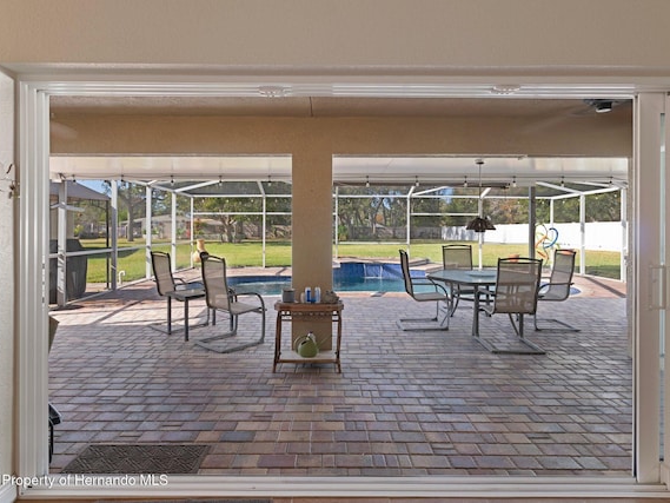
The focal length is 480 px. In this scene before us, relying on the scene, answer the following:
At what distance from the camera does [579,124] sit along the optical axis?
4.57 metres

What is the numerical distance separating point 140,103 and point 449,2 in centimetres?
281

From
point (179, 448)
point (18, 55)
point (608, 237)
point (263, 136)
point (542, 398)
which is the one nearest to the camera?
point (18, 55)

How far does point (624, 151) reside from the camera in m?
4.65

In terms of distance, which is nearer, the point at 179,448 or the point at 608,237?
the point at 179,448

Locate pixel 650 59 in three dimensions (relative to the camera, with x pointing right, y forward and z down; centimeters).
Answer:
(133, 205, -81)

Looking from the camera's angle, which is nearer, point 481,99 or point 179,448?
point 179,448

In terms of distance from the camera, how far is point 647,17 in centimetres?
205

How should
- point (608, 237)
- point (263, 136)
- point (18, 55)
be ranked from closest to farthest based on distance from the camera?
point (18, 55)
point (263, 136)
point (608, 237)

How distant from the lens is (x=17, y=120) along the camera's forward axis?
2134 mm

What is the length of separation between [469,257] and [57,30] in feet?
20.0

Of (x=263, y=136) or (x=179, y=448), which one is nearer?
(x=179, y=448)

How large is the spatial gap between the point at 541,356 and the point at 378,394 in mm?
2063

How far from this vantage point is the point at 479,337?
18.3 feet

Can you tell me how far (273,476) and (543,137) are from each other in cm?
379

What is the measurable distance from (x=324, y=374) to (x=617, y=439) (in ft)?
7.17

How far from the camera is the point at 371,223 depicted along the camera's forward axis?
12383 mm

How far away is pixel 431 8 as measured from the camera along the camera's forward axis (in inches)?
80.9

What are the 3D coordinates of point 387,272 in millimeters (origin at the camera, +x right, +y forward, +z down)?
(1457, 13318, 583)

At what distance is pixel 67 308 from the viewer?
300 inches

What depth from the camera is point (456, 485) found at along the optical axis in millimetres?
2269

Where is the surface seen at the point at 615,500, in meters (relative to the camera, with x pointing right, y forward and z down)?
(1.27, 2.19, 1.12)

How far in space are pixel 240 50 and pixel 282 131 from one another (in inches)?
93.3
